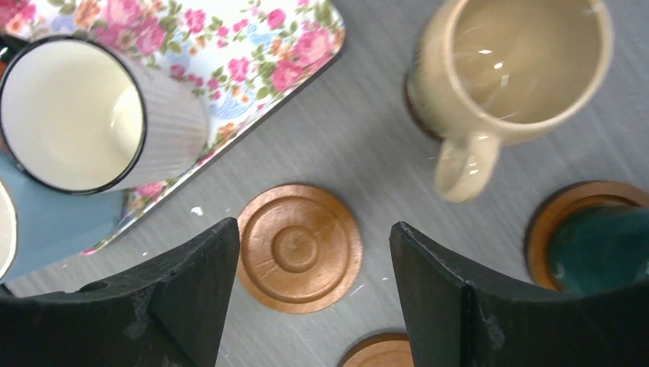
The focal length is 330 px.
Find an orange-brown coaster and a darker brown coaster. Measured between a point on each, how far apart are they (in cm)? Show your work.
Orange-brown coaster: pixel (301, 256), depth ≈ 27.7 cm
Darker brown coaster: pixel (585, 195), depth ≈ 25.4 cm
Difference in the image plane ≈ 22.7 cm
Depth difference = 27.7 − 25.4 = 2.3 cm
Distance = √(difference in the image plane² + depth difference²) = √(22.7² + 2.3²) = 22.8 cm
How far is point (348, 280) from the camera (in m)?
0.273
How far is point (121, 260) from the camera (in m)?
0.295
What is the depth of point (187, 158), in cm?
25.2
